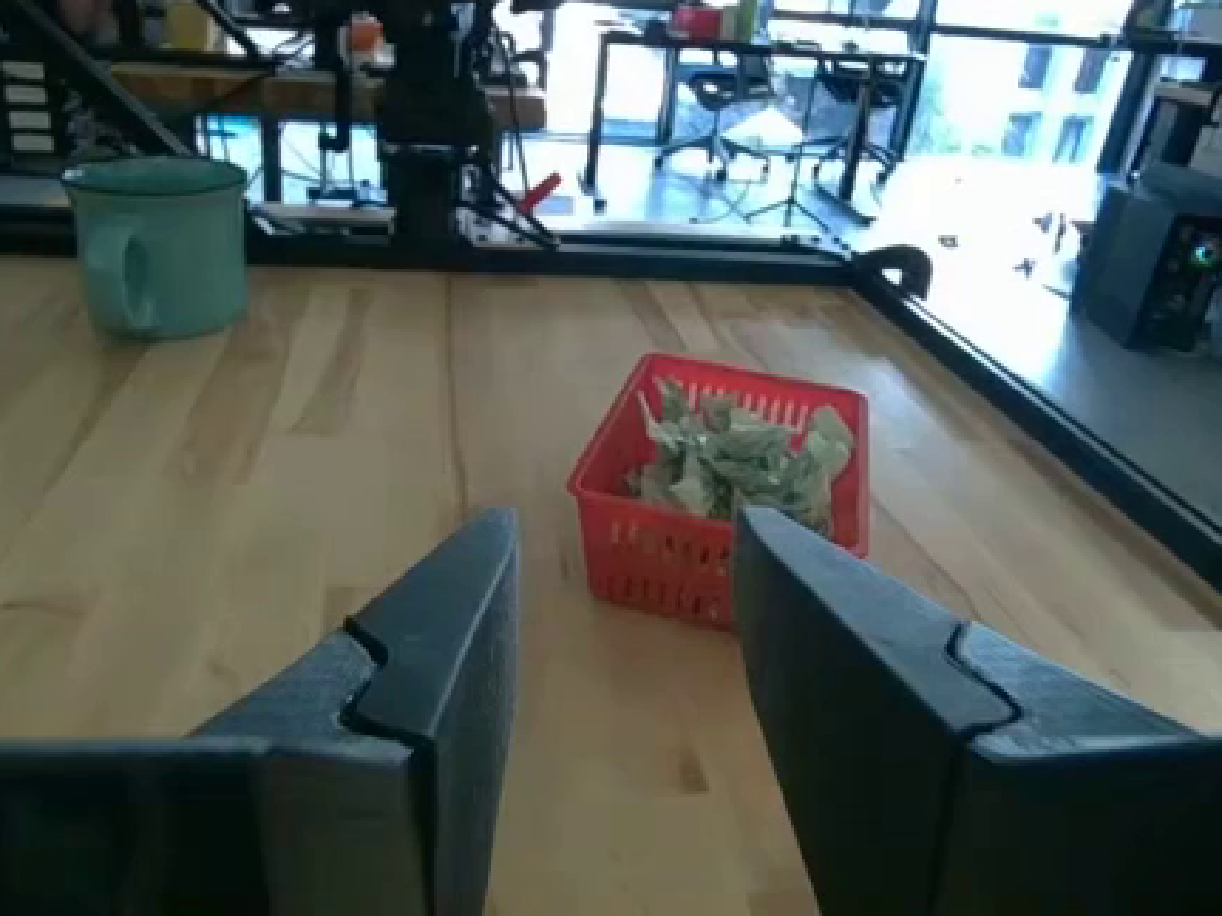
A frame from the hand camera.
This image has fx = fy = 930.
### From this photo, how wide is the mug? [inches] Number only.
3.7

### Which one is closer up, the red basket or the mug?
red basket

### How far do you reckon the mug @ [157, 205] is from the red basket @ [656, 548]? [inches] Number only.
14.7

